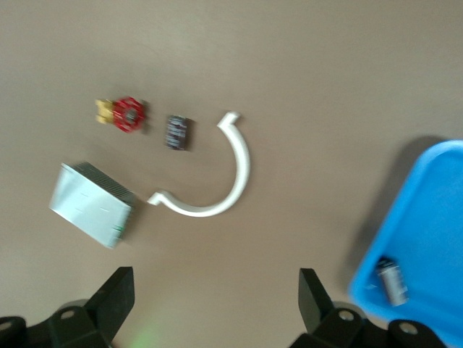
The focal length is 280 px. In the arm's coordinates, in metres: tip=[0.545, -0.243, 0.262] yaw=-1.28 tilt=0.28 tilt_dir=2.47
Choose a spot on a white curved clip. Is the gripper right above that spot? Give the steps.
White curved clip: pixel (238, 188)
Going straight down, the gripper lands at: (268, 174)
Gap right in the picture ≈ -0.042 m
Gap up in the picture ≈ -0.015 m
Picture right, in the arm's axes = (cos(yaw), sin(yaw)) = (cos(-1.28), sin(-1.28)) = (0.287, -0.958)
Picture up, in the arm's axes = (-sin(yaw), cos(yaw)) = (0.958, 0.287)
Move = gap right · picture right + gap up · picture up = -0.042 · (0.287, -0.958) + (-0.015) · (0.958, 0.287) = (-0.026, 0.036) m
Goal = tip + move = (0.545, -0.243) + (-0.026, 0.036) = (0.519, -0.207) m
Distance to move = √((-0.026)² + 0.036²) = 0.044 m
Lined up (within 0.02 m)? 0.044 ≥ 0.02, so no
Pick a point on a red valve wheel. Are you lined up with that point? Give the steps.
Red valve wheel: pixel (128, 113)
Going straight down, the gripper lands at: (268, 174)
Gap right in the picture ≈ -0.203 m
Gap up in the picture ≈ 0.094 m
Picture right, in the arm's axes = (cos(yaw), sin(yaw)) = (cos(-1.28), sin(-1.28)) = (0.287, -0.958)
Picture up, in the arm's axes = (-sin(yaw), cos(yaw)) = (0.958, 0.287)
Move = gap right · picture right + gap up · picture up = -0.203 · (0.287, -0.958) + 0.094 · (0.958, 0.287) = (0.032, 0.221) m
Goal = tip + move = (0.545, -0.243) + (0.032, 0.221) = (0.577, -0.022) m
Distance to move = √(0.032² + 0.221²) = 0.223 m
Lined up (within 0.02 m)? 0.223 ≥ 0.02, so no
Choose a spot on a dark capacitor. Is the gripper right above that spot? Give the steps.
Dark capacitor: pixel (179, 132)
Going straight down, the gripper lands at: (268, 174)
Gap right in the picture ≈ -0.128 m
Gap up in the picture ≈ 0.065 m
Picture right, in the arm's axes = (cos(yaw), sin(yaw)) = (cos(-1.28), sin(-1.28)) = (0.287, -0.958)
Picture up, in the arm's axes = (-sin(yaw), cos(yaw)) = (0.958, 0.287)
Move = gap right · picture right + gap up · picture up = -0.128 · (0.287, -0.958) + 0.065 · (0.958, 0.287) = (0.026, 0.141) m
Goal = tip + move = (0.545, -0.243) + (0.026, 0.141) = (0.571, -0.102) m
Distance to move = √(0.026² + 0.141²) = 0.143 m
Lined up (within 0.02 m)? 0.143 ≥ 0.02, so no
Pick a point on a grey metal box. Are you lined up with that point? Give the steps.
Grey metal box: pixel (90, 205)
Going straight down, the gripper lands at: (268, 174)
Gap right in the picture ≈ -0.293 m
Gap up in the picture ≈ -0.055 m
Picture right, in the arm's axes = (cos(yaw), sin(yaw)) = (cos(-1.28), sin(-1.28)) = (0.287, -0.958)
Picture up, in the arm's axes = (-sin(yaw), cos(yaw)) = (0.958, 0.287)
Move = gap right · picture right + gap up · picture up = -0.293 · (0.287, -0.958) + (-0.055) · (0.958, 0.287) = (-0.137, 0.265) m
Goal = tip + move = (0.545, -0.243) + (-0.137, 0.265) = (0.408, 0.022) m
Distance to move = √((-0.137)² + 0.265²) = 0.298 m
Lined up (within 0.02 m)? 0.298 ≥ 0.02, so no
